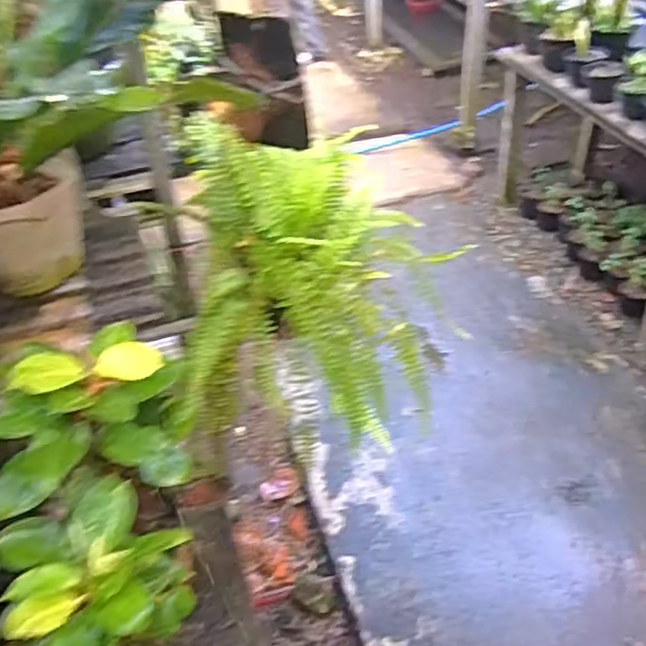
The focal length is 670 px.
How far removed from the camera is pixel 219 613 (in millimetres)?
988

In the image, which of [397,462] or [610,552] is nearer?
[610,552]

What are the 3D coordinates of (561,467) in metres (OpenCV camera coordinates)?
(0.648, 0.392, 1.824)

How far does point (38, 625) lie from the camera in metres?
0.731

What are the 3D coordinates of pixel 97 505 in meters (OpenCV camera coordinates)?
(-0.272, 0.219, 0.811)

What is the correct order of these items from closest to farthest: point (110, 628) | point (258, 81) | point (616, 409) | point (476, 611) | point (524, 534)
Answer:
point (110, 628) → point (258, 81) → point (476, 611) → point (524, 534) → point (616, 409)

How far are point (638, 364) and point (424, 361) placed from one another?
0.700 meters

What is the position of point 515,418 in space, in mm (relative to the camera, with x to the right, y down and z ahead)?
(573, 286, 2008)

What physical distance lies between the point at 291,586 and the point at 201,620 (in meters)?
0.750

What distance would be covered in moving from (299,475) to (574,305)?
48.38 inches

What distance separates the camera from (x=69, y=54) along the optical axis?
94.4cm

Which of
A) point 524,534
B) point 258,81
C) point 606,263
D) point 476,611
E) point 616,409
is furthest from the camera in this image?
point 606,263

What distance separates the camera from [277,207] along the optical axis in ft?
3.372

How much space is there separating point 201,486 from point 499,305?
49.12 inches

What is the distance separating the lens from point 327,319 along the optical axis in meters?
1.018

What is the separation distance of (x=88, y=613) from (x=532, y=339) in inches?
71.76

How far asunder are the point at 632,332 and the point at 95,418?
195.9 centimetres

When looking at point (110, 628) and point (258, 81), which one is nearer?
point (110, 628)

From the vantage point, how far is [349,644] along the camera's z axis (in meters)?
1.574

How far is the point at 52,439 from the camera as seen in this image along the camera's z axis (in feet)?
2.703

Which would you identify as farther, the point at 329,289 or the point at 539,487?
the point at 539,487

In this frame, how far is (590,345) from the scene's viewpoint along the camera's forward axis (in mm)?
2318

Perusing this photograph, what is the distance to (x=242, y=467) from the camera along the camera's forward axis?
6.254ft
